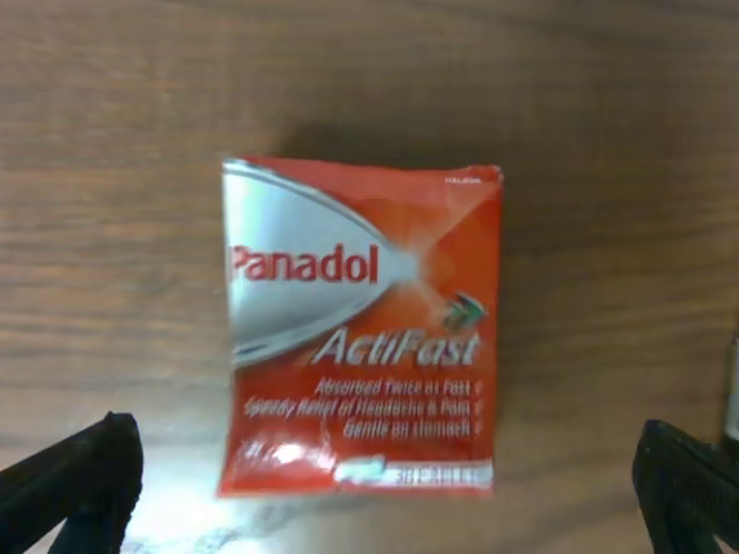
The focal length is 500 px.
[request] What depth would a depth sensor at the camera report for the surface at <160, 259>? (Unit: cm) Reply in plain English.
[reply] That's 15.6 centimeters.
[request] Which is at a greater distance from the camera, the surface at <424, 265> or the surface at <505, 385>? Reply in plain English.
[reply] The surface at <505, 385>, by depth.
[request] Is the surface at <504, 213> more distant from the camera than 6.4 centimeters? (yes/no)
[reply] yes
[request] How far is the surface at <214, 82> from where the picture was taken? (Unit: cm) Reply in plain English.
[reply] I'd say 15.7 centimeters.
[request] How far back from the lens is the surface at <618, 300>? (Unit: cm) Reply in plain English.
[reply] Looks like 15.4 centimeters.
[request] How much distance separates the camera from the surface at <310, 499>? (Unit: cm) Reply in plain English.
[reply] That's 15.4 centimeters.
